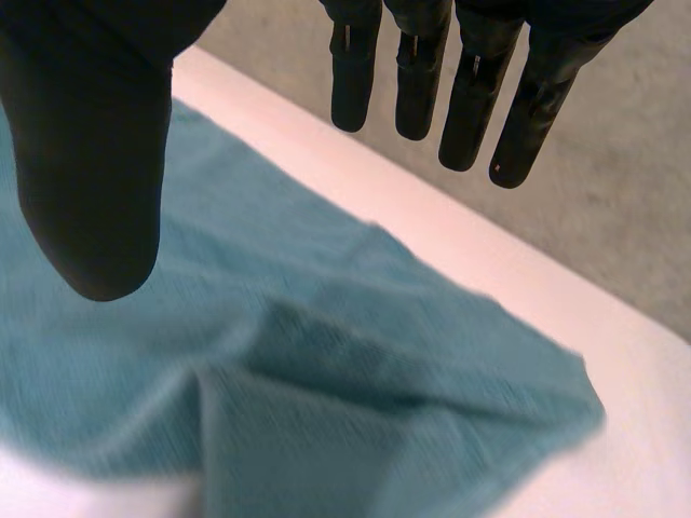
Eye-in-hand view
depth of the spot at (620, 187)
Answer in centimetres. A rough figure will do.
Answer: The spot at (620, 187) sits about 59 centimetres away.
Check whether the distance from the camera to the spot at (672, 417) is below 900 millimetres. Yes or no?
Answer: yes
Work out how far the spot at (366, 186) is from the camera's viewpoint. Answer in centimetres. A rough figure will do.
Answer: Looks like 60 centimetres.
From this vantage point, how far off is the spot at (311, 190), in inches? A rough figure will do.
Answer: About 21 inches from the camera.
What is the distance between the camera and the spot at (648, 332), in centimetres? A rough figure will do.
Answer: 58 centimetres, roughly.
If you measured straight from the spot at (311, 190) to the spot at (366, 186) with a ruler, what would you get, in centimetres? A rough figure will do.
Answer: approx 10 centimetres
